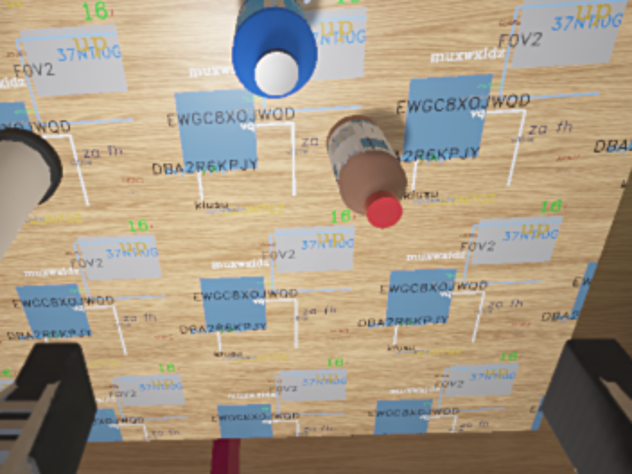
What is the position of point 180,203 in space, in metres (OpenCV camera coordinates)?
(-0.162, -0.039, 0.590)

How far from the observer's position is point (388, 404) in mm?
814

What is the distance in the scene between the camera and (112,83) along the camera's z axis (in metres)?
0.505

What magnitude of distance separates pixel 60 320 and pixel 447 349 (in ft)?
1.768

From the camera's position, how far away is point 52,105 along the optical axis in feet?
1.671

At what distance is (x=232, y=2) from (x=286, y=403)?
57.1 centimetres

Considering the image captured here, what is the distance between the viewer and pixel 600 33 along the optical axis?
1.773ft

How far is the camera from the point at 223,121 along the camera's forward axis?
0.542 metres

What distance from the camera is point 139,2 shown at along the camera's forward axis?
46.8 centimetres

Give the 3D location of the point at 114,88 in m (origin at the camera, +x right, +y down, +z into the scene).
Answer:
(-0.211, -0.154, 0.509)

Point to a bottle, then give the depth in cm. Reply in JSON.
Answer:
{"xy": [273, 38], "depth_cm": 36.8}

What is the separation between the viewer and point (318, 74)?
0.527 metres

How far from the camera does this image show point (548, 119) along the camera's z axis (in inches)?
23.00
